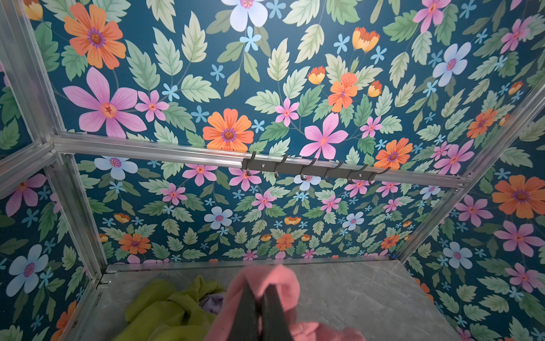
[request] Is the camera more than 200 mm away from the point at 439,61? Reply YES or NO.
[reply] YES
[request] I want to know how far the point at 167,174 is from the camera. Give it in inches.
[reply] 19.2 in
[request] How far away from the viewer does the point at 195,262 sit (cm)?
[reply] 66.5 cm
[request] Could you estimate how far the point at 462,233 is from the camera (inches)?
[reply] 27.3 in
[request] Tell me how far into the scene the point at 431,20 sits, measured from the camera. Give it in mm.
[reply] 393 mm
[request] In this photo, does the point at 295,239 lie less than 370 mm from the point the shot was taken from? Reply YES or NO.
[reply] NO
